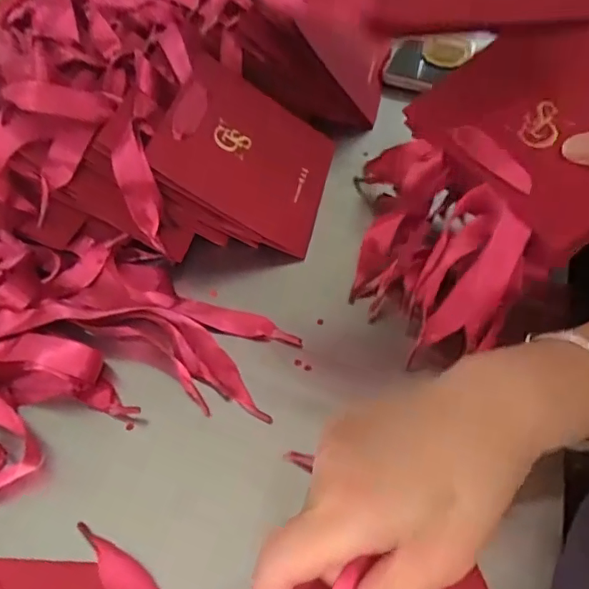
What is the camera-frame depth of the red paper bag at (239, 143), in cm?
42.6
